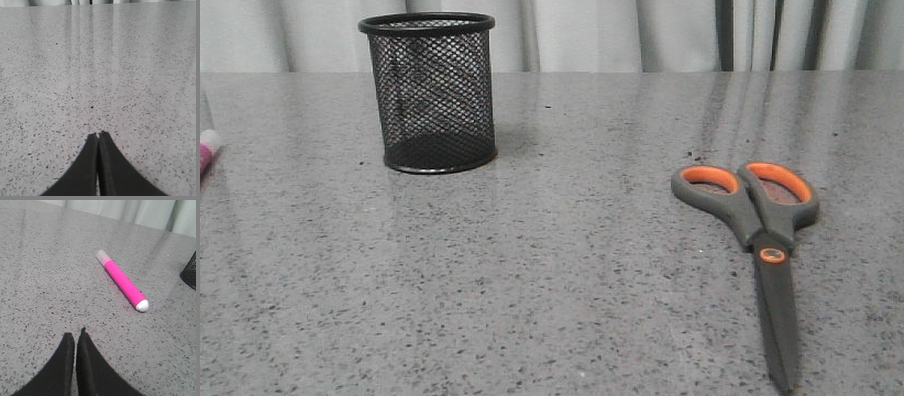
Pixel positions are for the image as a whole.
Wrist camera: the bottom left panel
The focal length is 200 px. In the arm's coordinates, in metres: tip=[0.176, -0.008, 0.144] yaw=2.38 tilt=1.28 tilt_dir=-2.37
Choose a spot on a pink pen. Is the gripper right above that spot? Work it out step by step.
Pink pen: pixel (122, 280)
Going straight down, the gripper lands at: (66, 385)
Offset right in the image ~ 0.067 m
Offset up in the image ~ 0.141 m
Image right, in the arm's axes = (cos(yaw), sin(yaw)) = (cos(2.38), sin(2.38)) = (-0.724, 0.690)
Image up, in the arm's axes = (-sin(yaw), cos(yaw)) = (-0.690, -0.724)
Move = offset right * image right + offset up * image up = 0.067 * (-0.724, 0.690) + 0.141 * (-0.690, -0.724) = (-0.146, -0.056) m
Target = tip + move = (0.176, -0.008) + (-0.146, -0.056) = (0.030, -0.064) m
Length of the move = sqrt((-0.146)**2 + (-0.056)**2) = 0.156 m
Lined up (within 0.02 m)? 0.156 >= 0.02, so no
